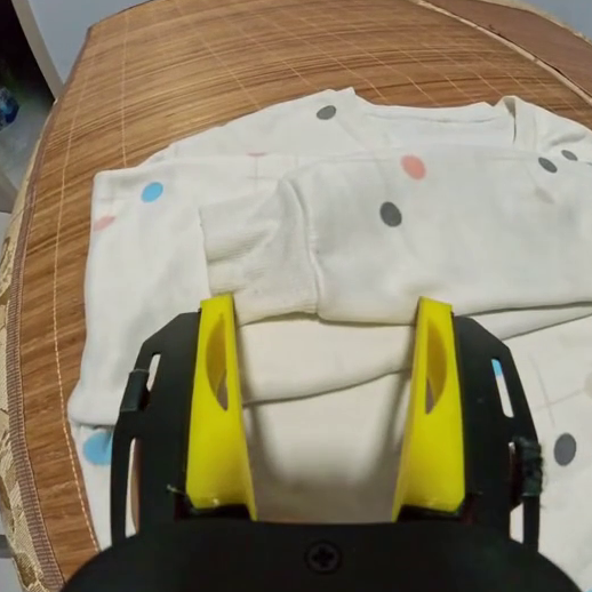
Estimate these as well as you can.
camera range to the spot at (x=32, y=340) - 9.6 inches
the spot at (x=575, y=134) depth (from camera) - 13.4 inches
the spot at (x=206, y=34) camera range - 23.7 inches
the spot at (x=384, y=406) distance to camera - 8.1 inches
the spot at (x=110, y=398) depth - 7.3 inches
